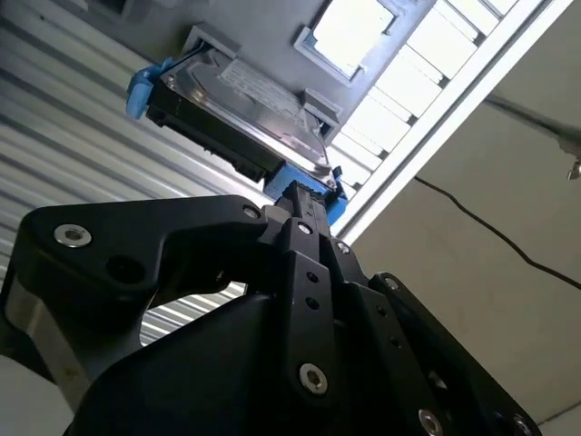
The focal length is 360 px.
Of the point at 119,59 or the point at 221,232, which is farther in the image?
the point at 119,59

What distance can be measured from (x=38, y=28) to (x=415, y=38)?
297 mm

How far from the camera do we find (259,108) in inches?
7.66

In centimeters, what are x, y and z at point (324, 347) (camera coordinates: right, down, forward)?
(0.7, 2.7, 7.4)

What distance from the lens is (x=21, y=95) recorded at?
305 millimetres

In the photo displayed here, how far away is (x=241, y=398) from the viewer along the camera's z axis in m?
0.064

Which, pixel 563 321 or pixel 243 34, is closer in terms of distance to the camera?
pixel 243 34

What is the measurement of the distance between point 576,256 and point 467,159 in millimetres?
689

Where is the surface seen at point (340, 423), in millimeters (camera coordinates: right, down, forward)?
(10, 39, 67)

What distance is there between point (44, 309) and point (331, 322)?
5.9cm

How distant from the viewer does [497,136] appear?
1.134 meters

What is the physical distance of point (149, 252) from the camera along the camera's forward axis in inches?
3.07

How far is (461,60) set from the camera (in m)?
0.295

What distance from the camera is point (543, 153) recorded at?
1.169 m

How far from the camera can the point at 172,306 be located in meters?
0.444

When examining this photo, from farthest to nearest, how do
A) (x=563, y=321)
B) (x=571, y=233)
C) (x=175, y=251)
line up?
(x=563, y=321) → (x=571, y=233) → (x=175, y=251)

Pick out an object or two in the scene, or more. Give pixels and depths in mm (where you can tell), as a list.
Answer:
- white label (265, 91)
- disk (195, 104): 161 mm

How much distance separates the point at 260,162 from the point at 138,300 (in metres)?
0.116
